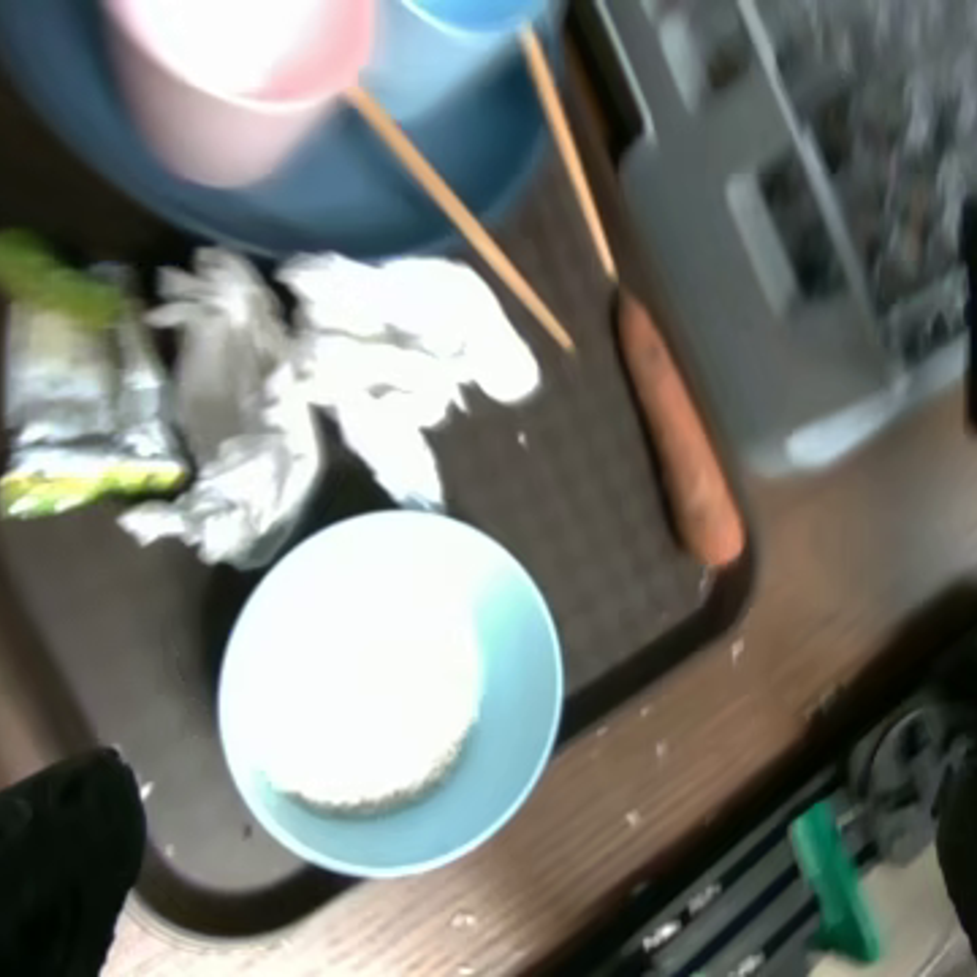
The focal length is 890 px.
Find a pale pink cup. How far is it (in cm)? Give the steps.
Position in the image: (240, 69)
Opposite edges: (126, 93), (340, 93)
Size in pixels = 340 - 126 = 214 px
True size ~ 6.4 cm
Depth = focal length * true size / size in pixels = 890 * 6.4 / 214 = 26.6 cm
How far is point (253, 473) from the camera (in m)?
0.31
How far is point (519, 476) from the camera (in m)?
0.38
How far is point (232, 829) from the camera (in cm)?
30.6
